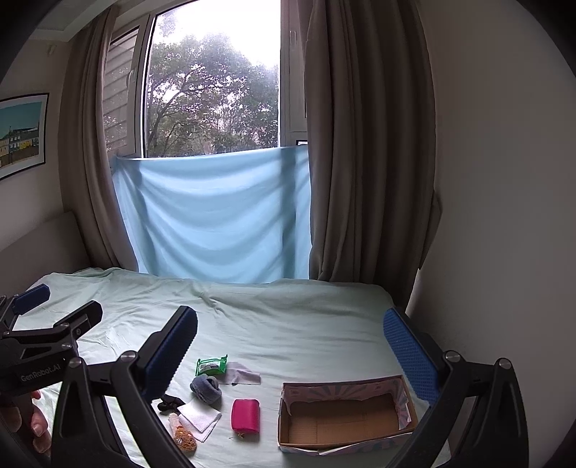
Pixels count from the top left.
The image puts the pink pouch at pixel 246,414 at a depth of 16.6 inches.
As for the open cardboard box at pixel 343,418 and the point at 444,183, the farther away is the point at 444,183.
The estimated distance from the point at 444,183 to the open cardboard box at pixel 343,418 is 34.1 inches.
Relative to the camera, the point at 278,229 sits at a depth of 44.4 inches.
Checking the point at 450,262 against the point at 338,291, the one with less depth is the point at 450,262.
